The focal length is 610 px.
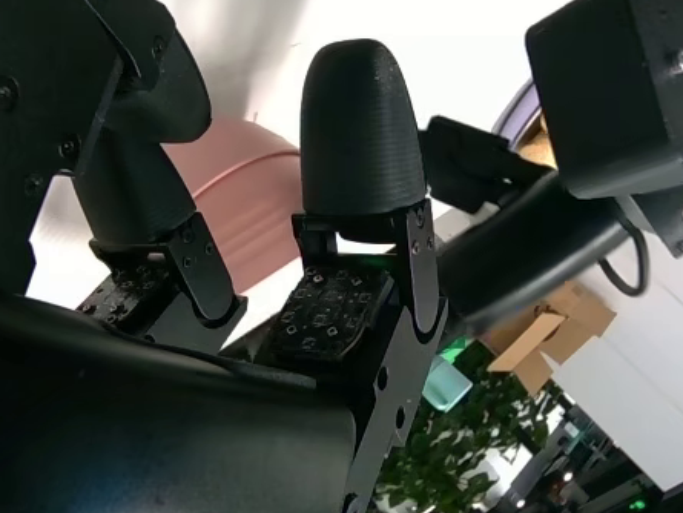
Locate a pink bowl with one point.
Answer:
[238,165]

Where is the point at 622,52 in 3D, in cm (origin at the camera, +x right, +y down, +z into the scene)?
(6.8, -4.9, 14.2)

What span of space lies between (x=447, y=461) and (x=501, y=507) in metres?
0.671

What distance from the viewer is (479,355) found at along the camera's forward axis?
2.431m

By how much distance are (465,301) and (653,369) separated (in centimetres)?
221.9

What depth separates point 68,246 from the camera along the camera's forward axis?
0.340 meters

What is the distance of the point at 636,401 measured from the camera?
220.6 centimetres

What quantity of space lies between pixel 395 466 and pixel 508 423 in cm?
88.0

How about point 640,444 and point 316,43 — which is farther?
point 640,444

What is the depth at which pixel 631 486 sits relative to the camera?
4.275 metres

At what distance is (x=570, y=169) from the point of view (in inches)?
6.13

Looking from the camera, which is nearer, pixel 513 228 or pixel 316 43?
pixel 513 228

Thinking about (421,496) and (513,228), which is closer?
(513,228)

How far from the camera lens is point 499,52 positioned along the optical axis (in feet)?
1.946

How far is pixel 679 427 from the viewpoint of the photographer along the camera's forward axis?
212.4cm

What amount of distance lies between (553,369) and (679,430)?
0.497 metres

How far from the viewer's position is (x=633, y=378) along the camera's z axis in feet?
7.198

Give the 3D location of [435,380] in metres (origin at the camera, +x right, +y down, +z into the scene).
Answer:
(0.177, 0.233, 1.135)
